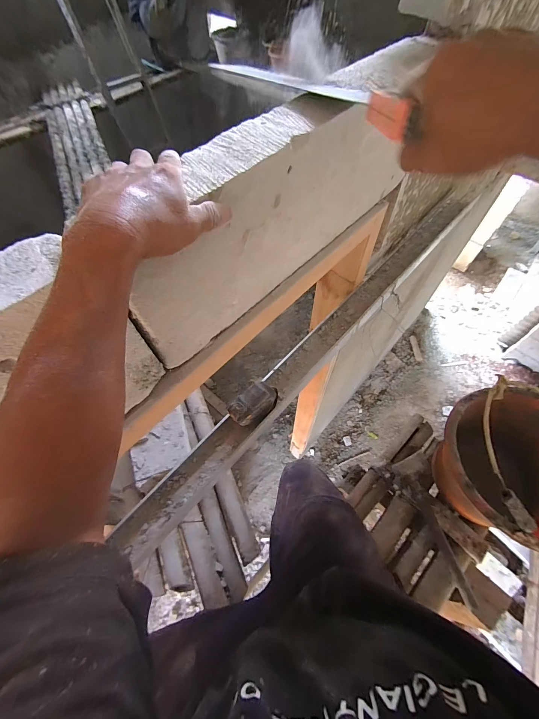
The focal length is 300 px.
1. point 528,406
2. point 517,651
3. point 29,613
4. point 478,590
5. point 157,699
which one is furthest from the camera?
point 517,651

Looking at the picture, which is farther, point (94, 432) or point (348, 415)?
point (348, 415)

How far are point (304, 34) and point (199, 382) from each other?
0.462m

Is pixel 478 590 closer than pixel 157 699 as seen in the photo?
No

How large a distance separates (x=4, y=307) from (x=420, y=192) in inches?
33.44

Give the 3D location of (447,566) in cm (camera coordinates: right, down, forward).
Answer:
(35.2, 40.9, 58.5)

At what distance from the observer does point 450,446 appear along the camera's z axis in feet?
1.741

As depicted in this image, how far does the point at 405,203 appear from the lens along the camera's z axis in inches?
27.44

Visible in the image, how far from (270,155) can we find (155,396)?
311 mm

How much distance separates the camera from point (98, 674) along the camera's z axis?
0.163 m

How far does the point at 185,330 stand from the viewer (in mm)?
368

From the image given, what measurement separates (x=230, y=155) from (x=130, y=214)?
157 millimetres

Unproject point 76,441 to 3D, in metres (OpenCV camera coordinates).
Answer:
(-0.120, 0.051, 0.184)

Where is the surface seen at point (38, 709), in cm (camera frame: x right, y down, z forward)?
(-11.1, 16.8, 14.2)

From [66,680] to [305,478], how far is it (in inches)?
20.71

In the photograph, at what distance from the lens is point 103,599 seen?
18.6 cm

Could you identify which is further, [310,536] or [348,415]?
[348,415]

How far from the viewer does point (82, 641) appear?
16.4 cm

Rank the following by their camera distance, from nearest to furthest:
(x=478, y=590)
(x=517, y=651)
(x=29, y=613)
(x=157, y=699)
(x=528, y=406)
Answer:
(x=29, y=613)
(x=157, y=699)
(x=528, y=406)
(x=478, y=590)
(x=517, y=651)

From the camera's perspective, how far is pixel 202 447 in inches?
23.43

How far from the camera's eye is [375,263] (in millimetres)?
790

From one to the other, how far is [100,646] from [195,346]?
11.78 inches

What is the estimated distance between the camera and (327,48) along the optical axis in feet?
1.221
